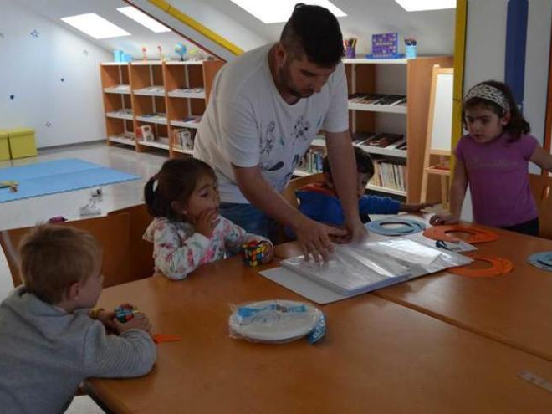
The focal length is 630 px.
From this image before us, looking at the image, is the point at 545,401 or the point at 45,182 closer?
the point at 545,401

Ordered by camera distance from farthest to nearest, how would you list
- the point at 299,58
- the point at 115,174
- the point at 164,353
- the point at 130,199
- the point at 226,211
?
the point at 115,174 → the point at 130,199 → the point at 226,211 → the point at 299,58 → the point at 164,353

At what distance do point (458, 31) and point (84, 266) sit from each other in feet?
8.45

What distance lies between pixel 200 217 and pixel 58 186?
472 cm

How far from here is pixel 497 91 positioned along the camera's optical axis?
234 cm

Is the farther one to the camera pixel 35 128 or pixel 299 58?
pixel 35 128

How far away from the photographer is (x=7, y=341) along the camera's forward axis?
3.90 feet

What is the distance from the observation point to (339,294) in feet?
5.03

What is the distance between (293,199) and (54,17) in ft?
22.2

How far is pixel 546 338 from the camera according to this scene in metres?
1.26

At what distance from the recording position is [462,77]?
329 centimetres

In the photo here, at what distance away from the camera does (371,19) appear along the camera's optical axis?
4.84 metres

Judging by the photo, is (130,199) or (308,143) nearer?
(308,143)

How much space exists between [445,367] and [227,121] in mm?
991

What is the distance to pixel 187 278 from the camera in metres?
1.68

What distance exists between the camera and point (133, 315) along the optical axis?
137 centimetres

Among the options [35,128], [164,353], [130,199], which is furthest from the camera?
[35,128]

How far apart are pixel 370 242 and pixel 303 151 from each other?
16.7 inches

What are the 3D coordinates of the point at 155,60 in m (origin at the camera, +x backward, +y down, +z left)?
(-7.89, -1.85, 1.52)

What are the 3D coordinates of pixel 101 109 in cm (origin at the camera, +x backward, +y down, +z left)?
(-890, -140, 249)

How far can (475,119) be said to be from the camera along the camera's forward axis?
2.34 m

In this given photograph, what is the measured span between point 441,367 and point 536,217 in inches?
51.5

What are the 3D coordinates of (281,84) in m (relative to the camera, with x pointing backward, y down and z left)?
(-1.86, -0.36, -0.02)
